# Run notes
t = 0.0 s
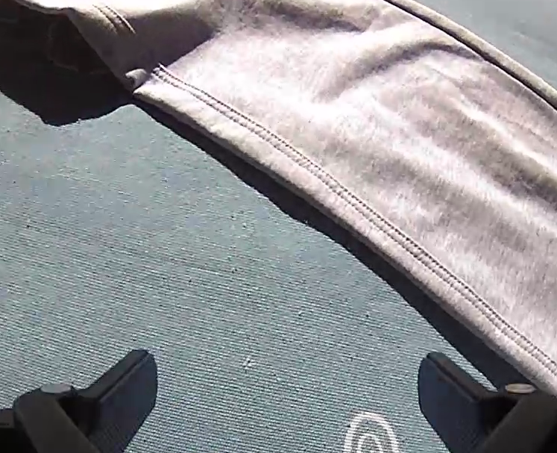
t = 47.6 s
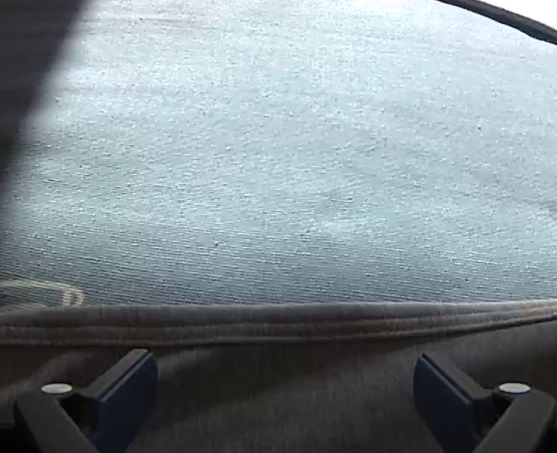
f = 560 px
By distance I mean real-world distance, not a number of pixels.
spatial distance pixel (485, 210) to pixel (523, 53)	162 millimeters
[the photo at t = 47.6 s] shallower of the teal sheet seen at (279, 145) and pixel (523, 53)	The teal sheet seen at (279, 145)
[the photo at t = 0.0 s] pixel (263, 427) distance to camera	226 millimeters
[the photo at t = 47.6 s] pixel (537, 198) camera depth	245 millimeters
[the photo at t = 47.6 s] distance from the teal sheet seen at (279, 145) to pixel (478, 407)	174 millimeters
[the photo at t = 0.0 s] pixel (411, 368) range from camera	251 millimeters
